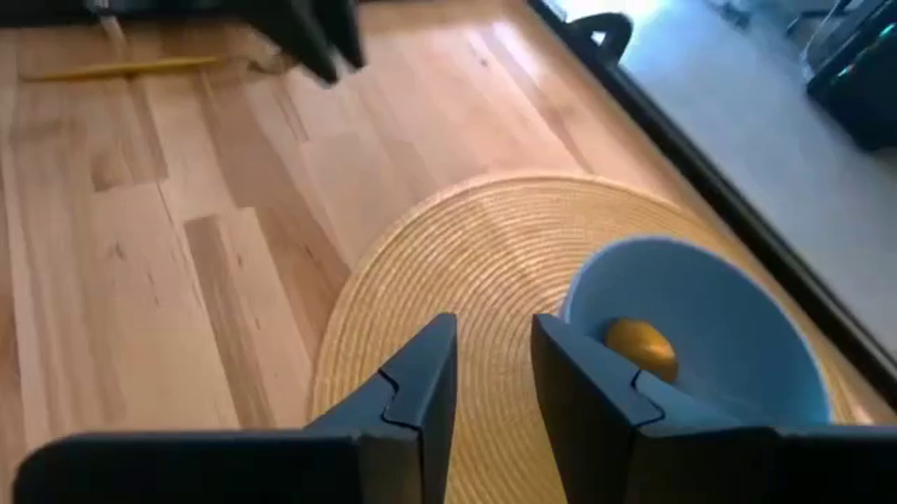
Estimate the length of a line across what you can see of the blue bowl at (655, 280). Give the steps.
Real span: about 14.6 cm
Edges: (590, 259), (828, 399)
Span in pixels = sqrt((828 - 590)^2 + (399 - 259)^2) = 276 px
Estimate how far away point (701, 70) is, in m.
2.208
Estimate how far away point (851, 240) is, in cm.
173.9
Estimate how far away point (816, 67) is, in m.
2.360
